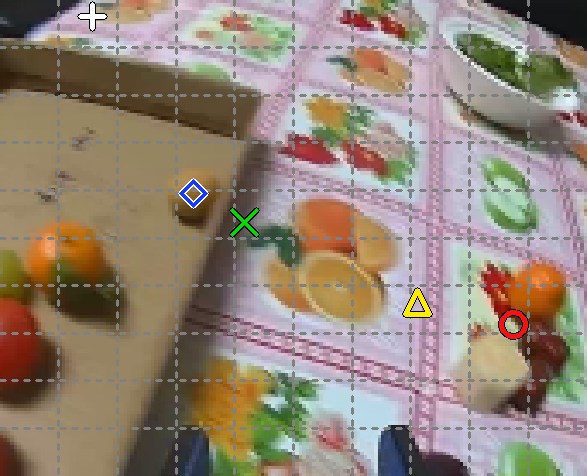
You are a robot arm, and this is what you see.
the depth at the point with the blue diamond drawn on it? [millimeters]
242
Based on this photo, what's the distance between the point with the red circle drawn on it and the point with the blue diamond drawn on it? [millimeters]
192
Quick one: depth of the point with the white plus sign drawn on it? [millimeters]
407
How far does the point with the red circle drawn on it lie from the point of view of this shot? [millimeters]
256
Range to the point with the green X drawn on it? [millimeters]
264
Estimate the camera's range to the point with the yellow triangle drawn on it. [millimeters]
251
